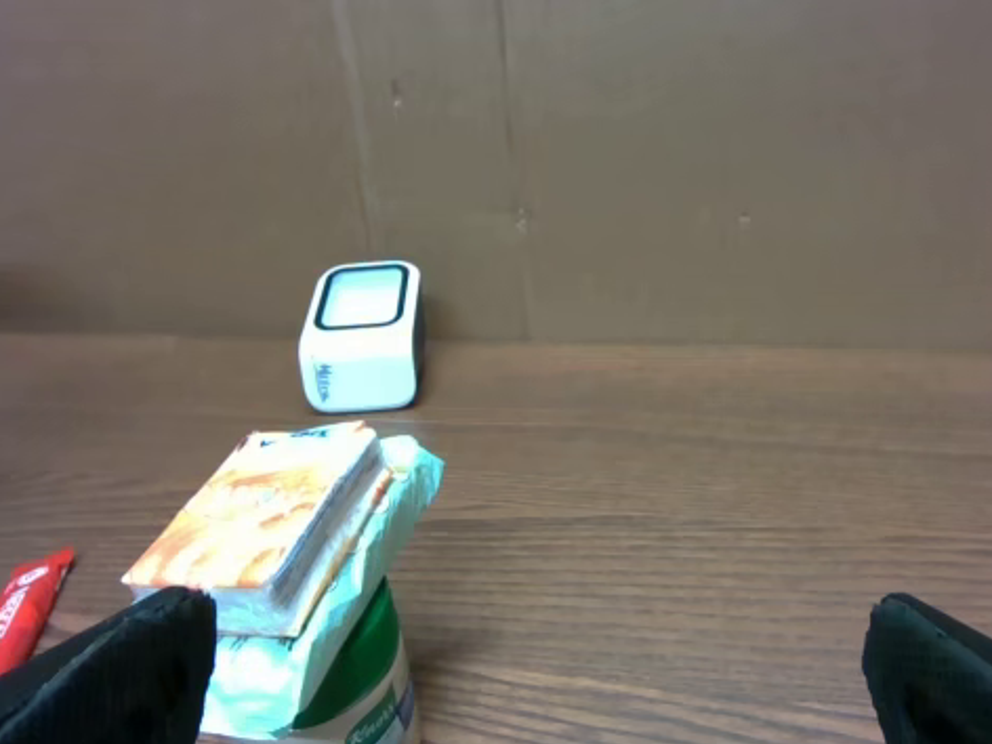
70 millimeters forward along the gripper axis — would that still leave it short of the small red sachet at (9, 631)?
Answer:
Yes
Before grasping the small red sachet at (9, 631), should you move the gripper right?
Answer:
No
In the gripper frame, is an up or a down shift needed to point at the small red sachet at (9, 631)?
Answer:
Down
